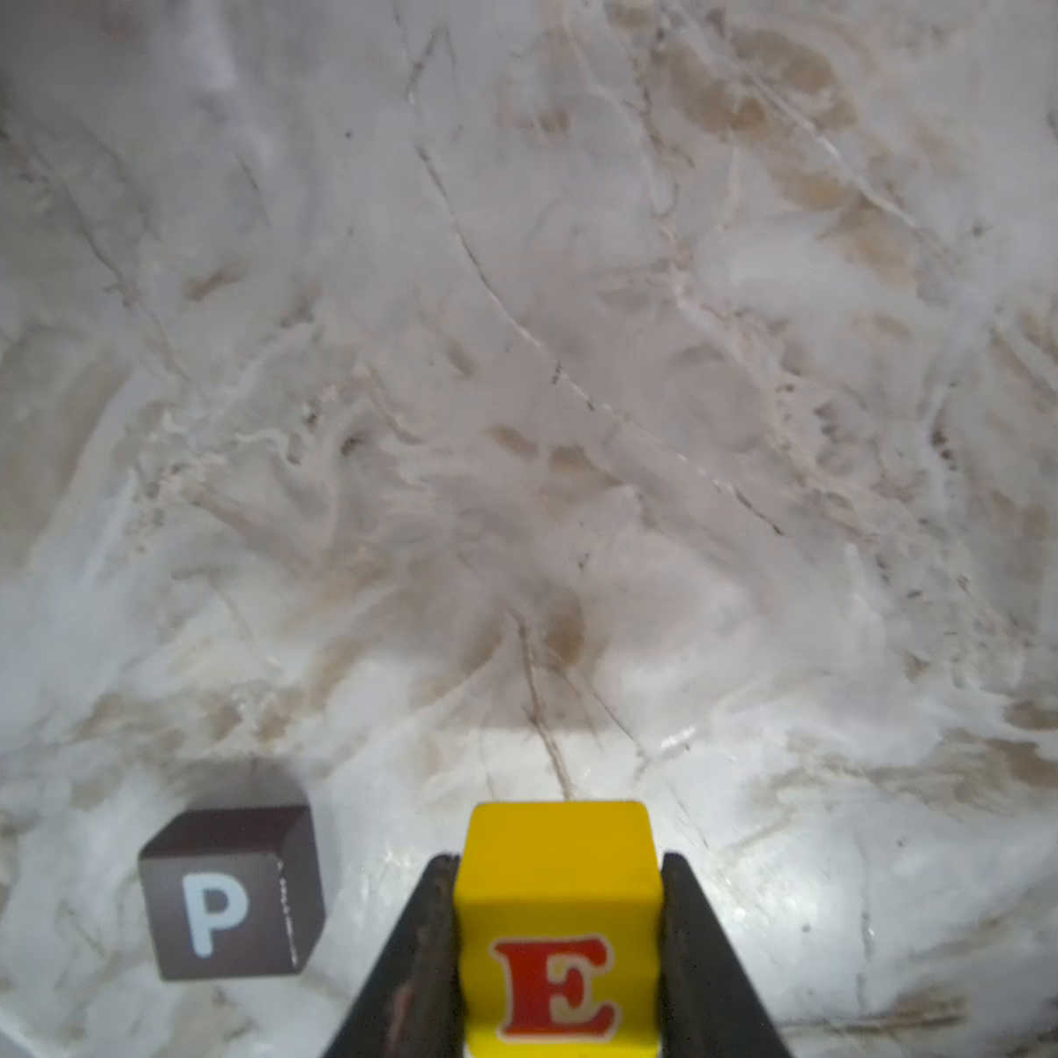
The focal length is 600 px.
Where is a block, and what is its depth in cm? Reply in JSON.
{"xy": [555, 890], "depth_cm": 8.1}
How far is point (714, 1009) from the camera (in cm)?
6.4
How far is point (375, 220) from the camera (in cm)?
11.7
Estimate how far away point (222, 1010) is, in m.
0.14
